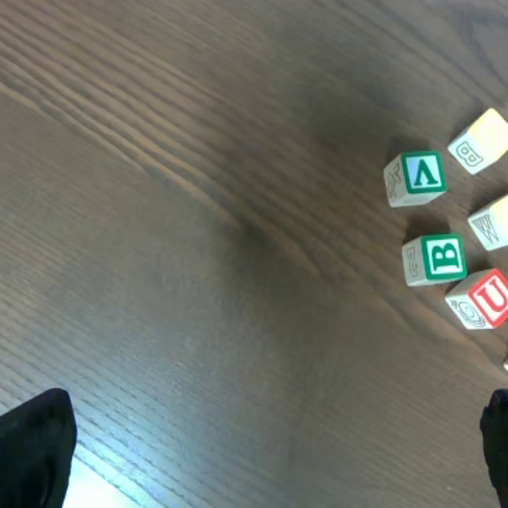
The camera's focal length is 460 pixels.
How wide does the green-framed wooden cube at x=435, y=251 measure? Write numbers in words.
Four centimetres
